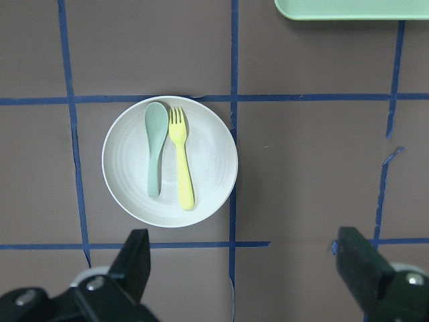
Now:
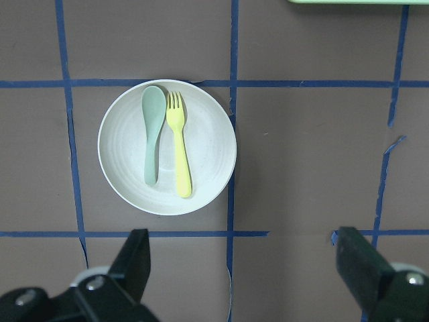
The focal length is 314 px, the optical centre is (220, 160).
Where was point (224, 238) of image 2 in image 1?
[227, 248]
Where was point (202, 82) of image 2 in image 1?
[203, 98]
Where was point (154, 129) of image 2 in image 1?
[157, 143]
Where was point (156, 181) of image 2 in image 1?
[159, 194]
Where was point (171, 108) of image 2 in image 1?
[174, 123]
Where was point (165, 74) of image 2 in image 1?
[167, 90]
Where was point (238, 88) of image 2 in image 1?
[238, 102]
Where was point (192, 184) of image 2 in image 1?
[194, 196]
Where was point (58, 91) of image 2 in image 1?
[63, 108]
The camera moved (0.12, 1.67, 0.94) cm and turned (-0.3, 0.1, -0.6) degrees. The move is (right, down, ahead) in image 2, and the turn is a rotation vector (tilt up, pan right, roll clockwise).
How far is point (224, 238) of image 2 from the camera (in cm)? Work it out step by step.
In image 1: (227, 248)
Lens distortion: small
With the camera's turn undone = (227, 248) rotated by (0.3, -0.1, 0.6) degrees = (226, 246)
Parallax in y = 246 - 238 = 8 px, too small to triangulate
Depth ≈ 51.1 cm
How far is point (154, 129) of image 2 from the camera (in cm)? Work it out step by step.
In image 1: (157, 143)
Lens distortion: small
With the camera's turn undone = (157, 143) rotated by (0.3, -0.1, 0.6) degrees = (157, 141)
Parallax in y = 141 - 129 = 12 px
Pixels from centre = 141 - 160 = -19 px
Depth = (focal length · move down - pixels from centre · move ahead) / parallax = (314 · 1.67 - (-19) · 0.94) / 12 = (524.38 - (-17.86)) / 12 = 542.24 / 12 = 45.2 cm
